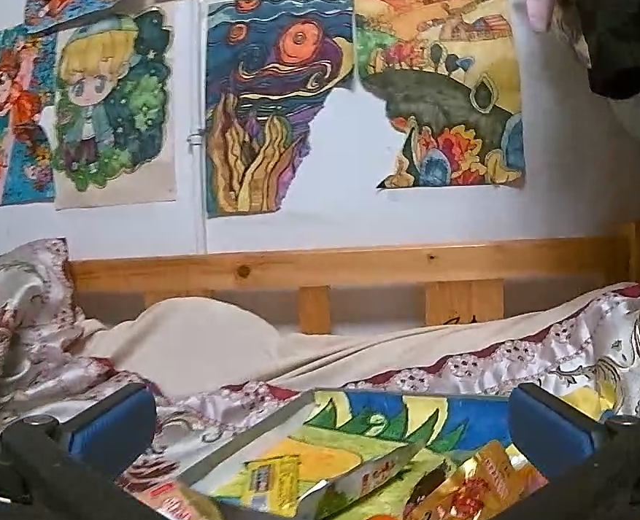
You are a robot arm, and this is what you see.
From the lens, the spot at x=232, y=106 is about 87.7 centimeters away.
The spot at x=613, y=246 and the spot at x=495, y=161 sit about 22.9 centimeters from each other.
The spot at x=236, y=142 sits 88.2 centimeters from the camera.
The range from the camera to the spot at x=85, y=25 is 90.5 centimeters.
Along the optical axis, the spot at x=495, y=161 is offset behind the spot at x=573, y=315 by 17.3 centimeters.
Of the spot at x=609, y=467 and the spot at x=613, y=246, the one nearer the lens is the spot at x=609, y=467.
